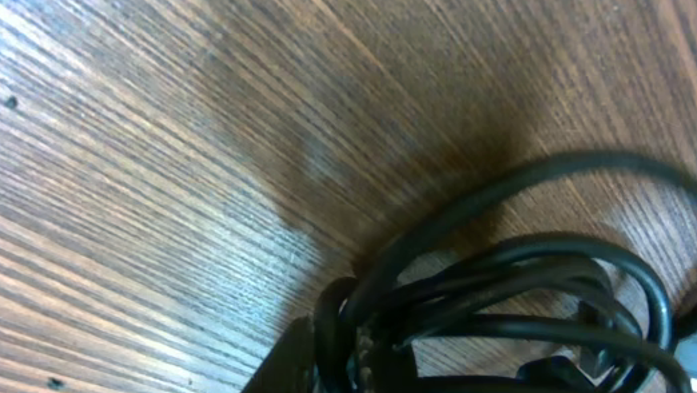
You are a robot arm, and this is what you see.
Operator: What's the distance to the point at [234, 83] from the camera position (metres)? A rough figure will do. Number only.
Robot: 0.08
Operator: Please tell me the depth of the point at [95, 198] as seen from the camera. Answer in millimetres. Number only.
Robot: 87
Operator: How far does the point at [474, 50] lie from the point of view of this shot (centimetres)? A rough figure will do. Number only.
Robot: 8
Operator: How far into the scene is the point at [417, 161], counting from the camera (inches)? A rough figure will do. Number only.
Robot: 4
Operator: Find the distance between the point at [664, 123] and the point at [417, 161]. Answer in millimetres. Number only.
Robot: 61
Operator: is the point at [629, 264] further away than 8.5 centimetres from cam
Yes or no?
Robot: yes
